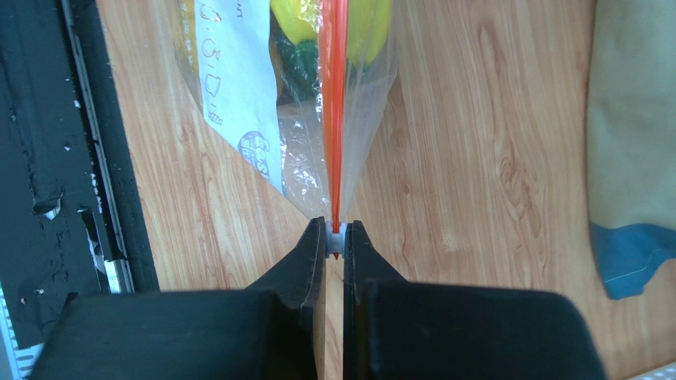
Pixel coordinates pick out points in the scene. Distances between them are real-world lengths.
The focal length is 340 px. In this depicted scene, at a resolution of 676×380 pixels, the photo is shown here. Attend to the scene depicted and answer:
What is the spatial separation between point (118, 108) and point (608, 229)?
0.465m

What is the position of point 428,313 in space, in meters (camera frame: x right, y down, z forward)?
(0.009, 0.012, 0.033)

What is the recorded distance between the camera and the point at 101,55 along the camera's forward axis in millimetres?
330

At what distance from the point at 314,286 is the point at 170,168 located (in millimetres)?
301

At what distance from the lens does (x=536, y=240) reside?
0.327 meters

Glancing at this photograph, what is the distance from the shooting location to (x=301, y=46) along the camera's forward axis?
13.9 cm

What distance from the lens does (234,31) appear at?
15.1 cm

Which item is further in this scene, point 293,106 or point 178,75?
point 178,75

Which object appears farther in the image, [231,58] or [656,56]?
[656,56]

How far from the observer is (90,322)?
33mm

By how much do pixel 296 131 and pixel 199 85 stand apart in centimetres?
5.9

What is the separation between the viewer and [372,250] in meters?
0.108

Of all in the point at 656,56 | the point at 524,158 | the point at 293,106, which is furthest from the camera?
the point at 524,158

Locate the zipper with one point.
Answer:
[333,119]

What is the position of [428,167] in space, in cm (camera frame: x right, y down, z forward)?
(9.1, -2.0, 32.5)

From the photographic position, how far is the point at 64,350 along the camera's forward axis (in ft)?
0.102

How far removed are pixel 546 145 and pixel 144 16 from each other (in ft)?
1.324

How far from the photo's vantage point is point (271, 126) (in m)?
0.157
